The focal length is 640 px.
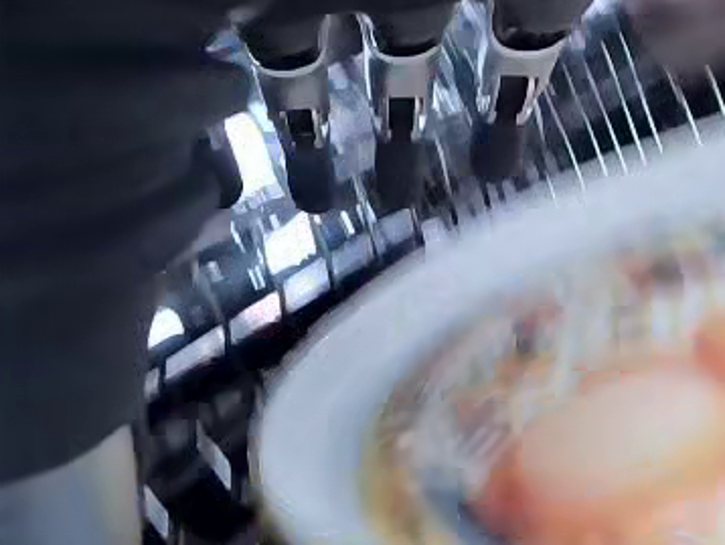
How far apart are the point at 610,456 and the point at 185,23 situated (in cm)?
8.0

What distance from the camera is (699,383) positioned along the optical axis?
101 mm

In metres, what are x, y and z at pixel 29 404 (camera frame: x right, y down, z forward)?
(-0.033, 0.013, 0.064)

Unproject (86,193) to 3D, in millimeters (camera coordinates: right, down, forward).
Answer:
(-23, -6, 52)

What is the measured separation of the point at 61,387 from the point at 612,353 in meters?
0.093

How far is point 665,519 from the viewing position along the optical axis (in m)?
0.078

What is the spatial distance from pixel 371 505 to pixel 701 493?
0.136ft

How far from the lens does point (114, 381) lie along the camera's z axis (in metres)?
0.067

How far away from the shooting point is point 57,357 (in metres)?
0.062

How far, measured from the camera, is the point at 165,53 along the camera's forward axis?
53 millimetres

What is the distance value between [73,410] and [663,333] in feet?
0.333

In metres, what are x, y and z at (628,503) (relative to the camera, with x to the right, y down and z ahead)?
(0.035, 0.030, 0.083)

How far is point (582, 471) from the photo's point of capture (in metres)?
0.092

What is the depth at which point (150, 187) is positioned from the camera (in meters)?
0.057

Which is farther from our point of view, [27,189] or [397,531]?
[397,531]

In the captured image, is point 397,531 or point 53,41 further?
point 397,531

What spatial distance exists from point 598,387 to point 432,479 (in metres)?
0.034

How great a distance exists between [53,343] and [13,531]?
26 mm

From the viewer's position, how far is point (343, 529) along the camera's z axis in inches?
3.18

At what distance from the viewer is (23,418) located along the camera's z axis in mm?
64
